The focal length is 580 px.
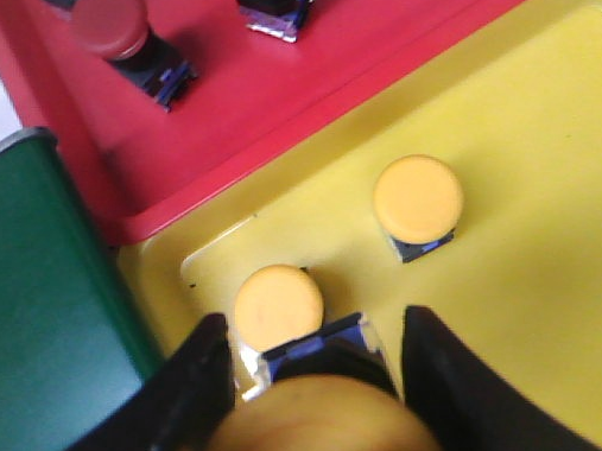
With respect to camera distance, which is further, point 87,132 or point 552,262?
point 87,132

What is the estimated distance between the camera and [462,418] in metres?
0.077

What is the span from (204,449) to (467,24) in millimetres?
276

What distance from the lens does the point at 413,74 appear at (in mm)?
308

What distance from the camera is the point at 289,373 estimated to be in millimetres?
100

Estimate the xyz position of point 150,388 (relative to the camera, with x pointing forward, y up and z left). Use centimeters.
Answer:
(8.8, -2.4, 2.2)

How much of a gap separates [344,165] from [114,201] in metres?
0.132

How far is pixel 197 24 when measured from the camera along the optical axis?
360 millimetres

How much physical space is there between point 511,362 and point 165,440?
0.263 meters

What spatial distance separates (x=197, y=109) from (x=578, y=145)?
219 mm

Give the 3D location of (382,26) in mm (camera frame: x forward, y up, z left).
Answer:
(343, 119, -49)

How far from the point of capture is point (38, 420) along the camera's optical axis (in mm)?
268

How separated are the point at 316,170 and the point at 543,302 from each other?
141 millimetres

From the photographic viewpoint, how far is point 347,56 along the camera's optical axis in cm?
34.3

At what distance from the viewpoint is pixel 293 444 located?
3.25 inches

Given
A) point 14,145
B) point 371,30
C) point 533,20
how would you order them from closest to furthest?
point 14,145
point 533,20
point 371,30

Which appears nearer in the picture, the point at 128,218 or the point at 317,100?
the point at 128,218

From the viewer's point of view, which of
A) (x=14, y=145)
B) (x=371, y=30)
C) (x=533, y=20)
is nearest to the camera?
(x=14, y=145)

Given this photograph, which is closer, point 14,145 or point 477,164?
point 14,145

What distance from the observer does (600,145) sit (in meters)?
0.312

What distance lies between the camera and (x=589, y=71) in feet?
1.050

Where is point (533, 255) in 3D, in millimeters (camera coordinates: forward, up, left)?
(308, -16, -124)

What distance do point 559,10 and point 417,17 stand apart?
0.080 m
